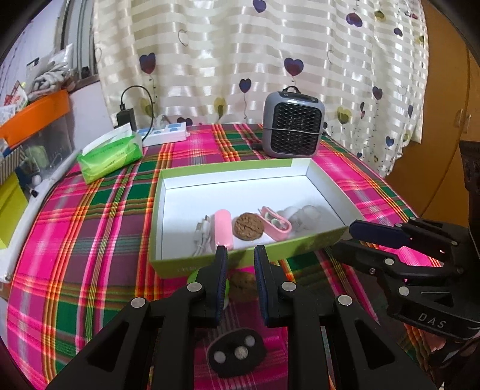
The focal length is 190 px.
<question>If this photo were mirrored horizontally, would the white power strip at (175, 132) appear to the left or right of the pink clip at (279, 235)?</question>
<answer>right</answer>
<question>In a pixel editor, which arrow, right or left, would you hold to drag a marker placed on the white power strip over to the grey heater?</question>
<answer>right</answer>
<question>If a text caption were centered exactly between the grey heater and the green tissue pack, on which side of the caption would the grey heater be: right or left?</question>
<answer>right</answer>
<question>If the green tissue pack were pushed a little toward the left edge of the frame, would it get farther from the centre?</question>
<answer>yes</answer>
